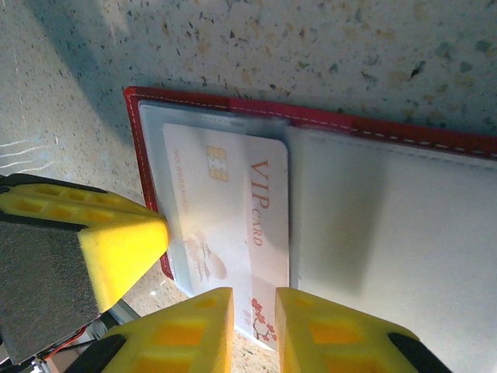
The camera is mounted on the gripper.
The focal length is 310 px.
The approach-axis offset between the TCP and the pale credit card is 2.6 centimetres.
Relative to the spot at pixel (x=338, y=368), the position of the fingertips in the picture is higher.
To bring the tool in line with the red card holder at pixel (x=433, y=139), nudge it right.
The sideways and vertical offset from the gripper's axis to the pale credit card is 0.9 centimetres left and 3.0 centimetres up.
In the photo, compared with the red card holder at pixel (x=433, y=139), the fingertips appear lower.
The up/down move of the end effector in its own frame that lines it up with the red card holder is 5.3 centimetres up.
